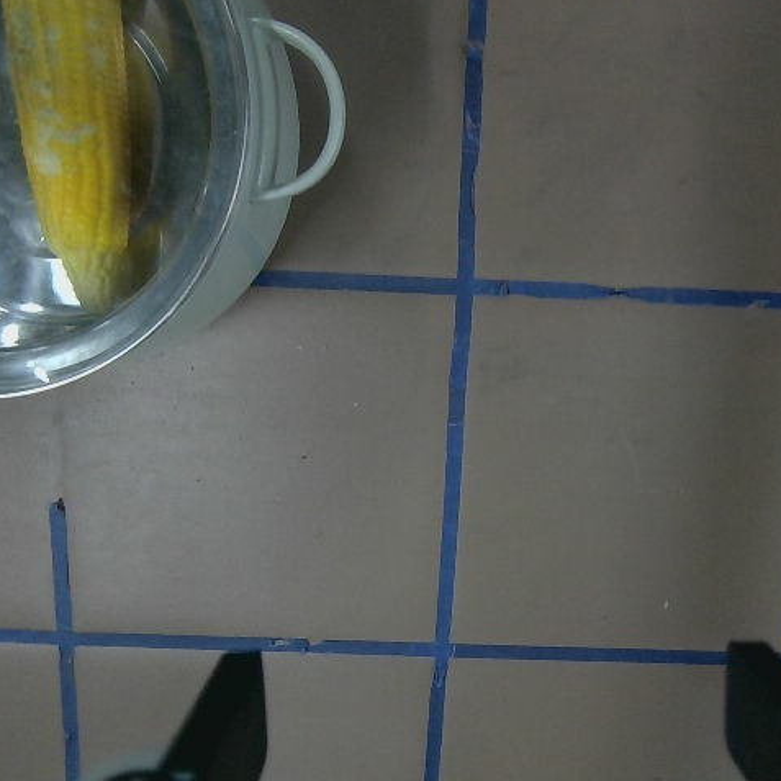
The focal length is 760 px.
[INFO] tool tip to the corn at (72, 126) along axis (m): 0.196
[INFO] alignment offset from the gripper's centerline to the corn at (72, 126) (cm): left by 17.3; up by 15.3
